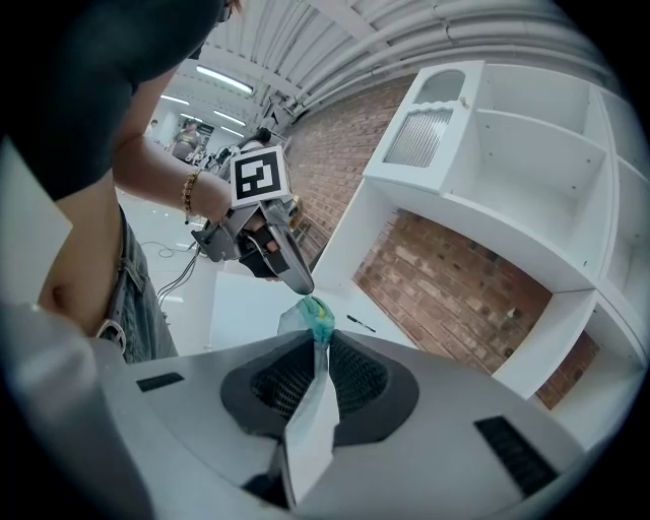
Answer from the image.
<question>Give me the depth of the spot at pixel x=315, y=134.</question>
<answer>Roughly 71.5 in.</answer>
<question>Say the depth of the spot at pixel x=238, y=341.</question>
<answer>Roughly 12.0 in.</answer>
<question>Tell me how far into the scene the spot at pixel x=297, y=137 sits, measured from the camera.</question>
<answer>Roughly 96.9 in.</answer>
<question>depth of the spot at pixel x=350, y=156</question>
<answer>Roughly 43.8 in.</answer>
